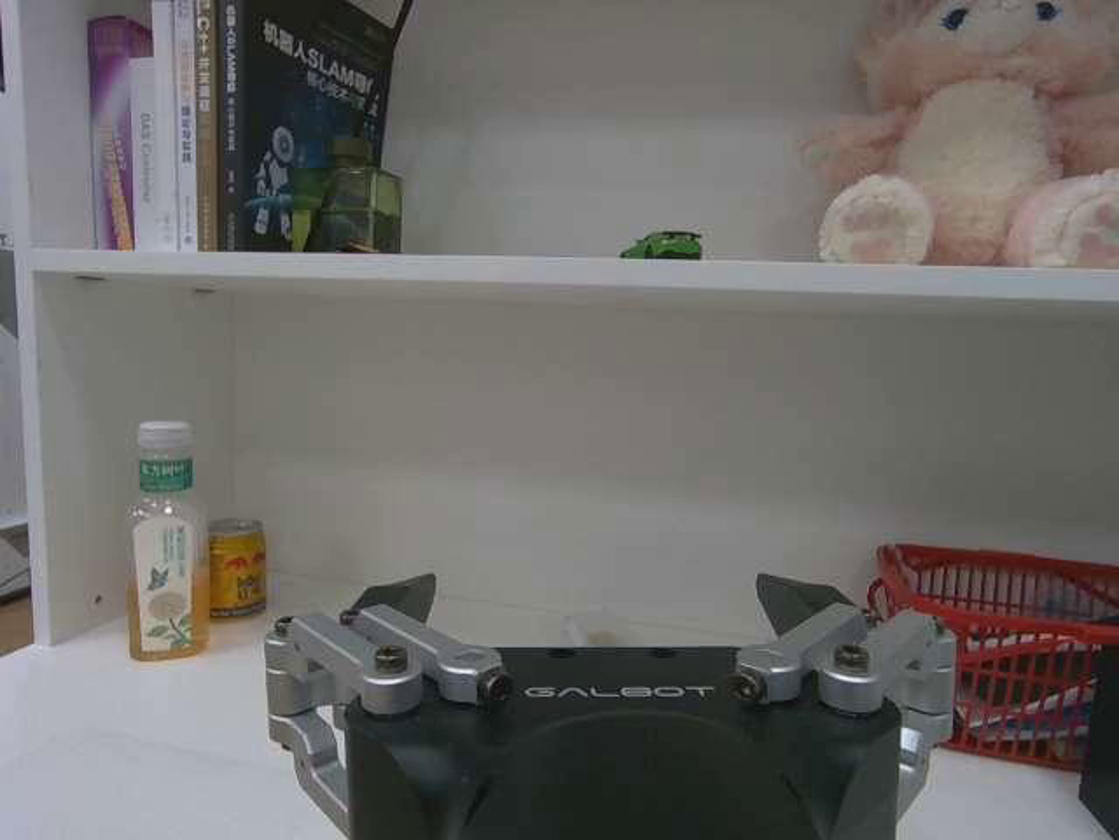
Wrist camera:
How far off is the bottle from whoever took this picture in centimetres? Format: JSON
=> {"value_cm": 57.9}
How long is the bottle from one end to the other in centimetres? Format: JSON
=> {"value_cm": 20.7}
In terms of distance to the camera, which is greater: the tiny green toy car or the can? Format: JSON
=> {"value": "can"}
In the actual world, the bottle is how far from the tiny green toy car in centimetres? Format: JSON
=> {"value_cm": 47.1}
